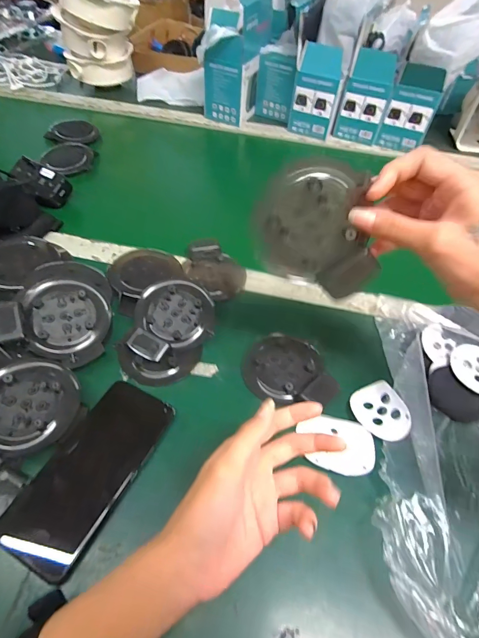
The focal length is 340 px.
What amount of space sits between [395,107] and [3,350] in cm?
74.8

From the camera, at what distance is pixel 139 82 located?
0.768m

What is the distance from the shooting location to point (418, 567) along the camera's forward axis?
0.869 ft

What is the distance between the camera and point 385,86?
63.0 centimetres

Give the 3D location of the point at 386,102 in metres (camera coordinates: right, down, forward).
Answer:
(0.276, -0.407, 0.647)

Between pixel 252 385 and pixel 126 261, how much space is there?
9.07 inches

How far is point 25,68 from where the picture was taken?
2.707 ft

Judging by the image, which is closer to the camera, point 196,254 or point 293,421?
point 293,421

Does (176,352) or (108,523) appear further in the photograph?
(176,352)

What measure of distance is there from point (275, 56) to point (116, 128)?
0.395m

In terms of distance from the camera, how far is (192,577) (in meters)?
0.202

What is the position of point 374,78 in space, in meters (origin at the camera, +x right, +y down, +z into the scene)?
(0.246, -0.438, 0.627)

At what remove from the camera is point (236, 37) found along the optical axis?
2.058 ft

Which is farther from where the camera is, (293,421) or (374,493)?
(374,493)

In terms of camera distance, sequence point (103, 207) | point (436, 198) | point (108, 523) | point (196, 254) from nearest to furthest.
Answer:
point (436, 198), point (108, 523), point (196, 254), point (103, 207)

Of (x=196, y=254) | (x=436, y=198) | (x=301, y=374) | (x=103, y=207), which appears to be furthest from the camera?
(x=103, y=207)

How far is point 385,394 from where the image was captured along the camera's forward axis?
0.357 metres

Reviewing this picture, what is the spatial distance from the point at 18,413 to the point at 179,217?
0.748 metres

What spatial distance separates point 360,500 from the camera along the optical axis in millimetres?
309

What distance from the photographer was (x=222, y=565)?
0.692ft

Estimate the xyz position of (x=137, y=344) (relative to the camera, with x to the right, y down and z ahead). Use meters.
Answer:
(-0.107, 0.027, 0.361)

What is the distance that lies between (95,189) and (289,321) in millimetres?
711

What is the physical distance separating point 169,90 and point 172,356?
671mm
